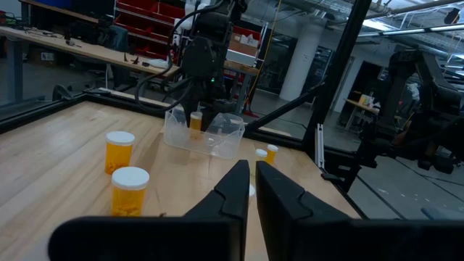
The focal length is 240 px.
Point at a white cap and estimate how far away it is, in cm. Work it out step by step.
Location: (131, 177)
Endpoints: (112, 178), (148, 178)
Size in the image = 148 − 112 = 36 px
Physical size ≈ 4.3 cm
Depth = focal length × physical size / size in the image = 240 × 4.3 / 36 = 28.7 cm
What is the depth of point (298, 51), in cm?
503.6
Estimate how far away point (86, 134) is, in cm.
49.4
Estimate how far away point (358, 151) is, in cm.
86.2
